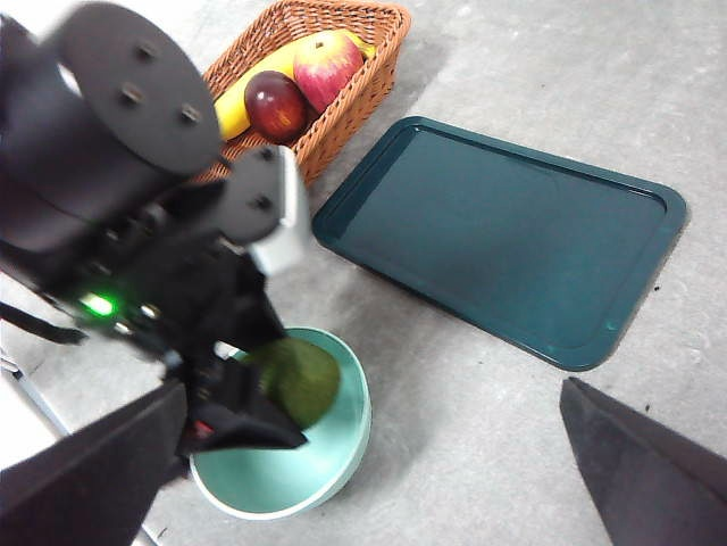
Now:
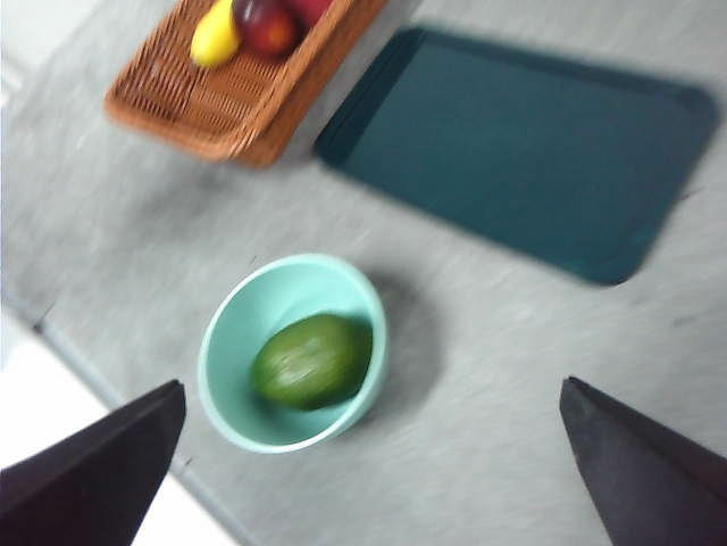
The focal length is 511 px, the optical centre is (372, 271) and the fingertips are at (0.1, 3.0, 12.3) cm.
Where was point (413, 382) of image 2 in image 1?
[391, 457]
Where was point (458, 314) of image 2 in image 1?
[438, 391]
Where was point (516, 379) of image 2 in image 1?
[491, 458]
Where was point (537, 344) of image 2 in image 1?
[512, 424]
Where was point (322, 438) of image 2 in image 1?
[300, 509]
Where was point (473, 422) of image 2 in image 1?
[448, 500]
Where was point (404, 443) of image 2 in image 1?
[380, 519]
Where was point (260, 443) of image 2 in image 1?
[242, 510]
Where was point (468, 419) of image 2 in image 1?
[444, 497]
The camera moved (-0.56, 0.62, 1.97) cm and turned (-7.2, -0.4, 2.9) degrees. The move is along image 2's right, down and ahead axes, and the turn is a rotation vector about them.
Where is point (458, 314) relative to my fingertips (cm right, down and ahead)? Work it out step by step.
Same point in image 1: (438, 391)
Lens distortion: small, but the parallax is too slight for a reliable depth
Depth ~ 33.7 cm
Right of the camera = (x - centre x) * depth / focal length = (458 - 372) * 33.7 / 511 = 5.7 cm
Down from the camera = (y - centre y) * depth / focal length = (314 - 271) * 33.7 / 511 = 2.8 cm
Offset = (right, down, depth) - fingertips = (5.7, 2.8, 33.7) - (0.1, 3.0, 12.3) = (5.6, -0.2, 21.4) cm
Between the fingers? no
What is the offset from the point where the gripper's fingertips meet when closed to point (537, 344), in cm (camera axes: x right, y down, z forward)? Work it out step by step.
Same point in image 1: (512, 424)
Lens distortion: small
With the camera's turn undone = (512, 424) rotated by (7.2, 0.4, -2.9) degrees = (518, 349)
Disparity in x = 518 - 537 = -19 px
Pixels from centre = 518 - 372 = 146 px
Depth = (focal length * move right - pixels from centre * move ahead) / disparity = (511 * (-0.56) - 146 * 1.97) / (-19) = (-286.16 - 287.62) / (-19) = -573.78 / (-19) = 30.2 cm
Right of the camera = (x - centre x) * depth / focal length = (537 - 372) * 30.2 / 511 = 9.8 cm
Down from the camera = (y - centre y) * depth / focal length = (344 - 271) * 30.2 / 511 = 4.3 cm
Offset = (right, down, depth) - fingertips = (9.8, 4.3, 30.2) - (0.1, 3.0, 12.3) = (9.7, 1.3, 17.9) cm
Between the fingers? no
